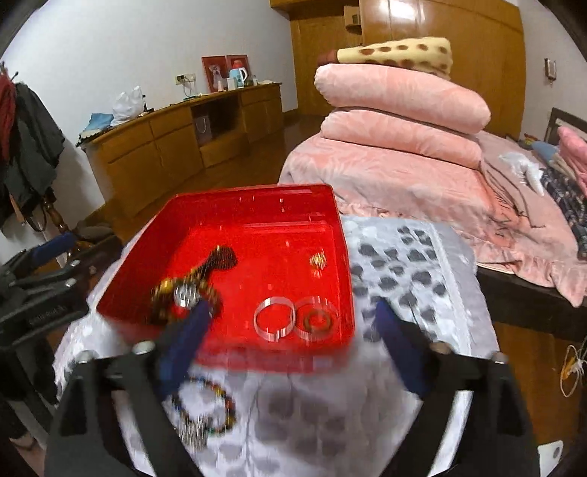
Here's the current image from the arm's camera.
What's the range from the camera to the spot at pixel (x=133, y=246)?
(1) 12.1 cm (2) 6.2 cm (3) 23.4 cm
3

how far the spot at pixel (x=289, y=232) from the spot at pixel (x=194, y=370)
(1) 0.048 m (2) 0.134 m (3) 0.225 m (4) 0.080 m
3

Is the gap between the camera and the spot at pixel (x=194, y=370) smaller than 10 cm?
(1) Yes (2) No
2

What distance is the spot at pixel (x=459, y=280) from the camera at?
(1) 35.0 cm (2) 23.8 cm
2

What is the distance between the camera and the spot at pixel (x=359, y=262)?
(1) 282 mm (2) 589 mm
1

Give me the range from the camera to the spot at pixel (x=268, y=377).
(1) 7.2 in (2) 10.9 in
1

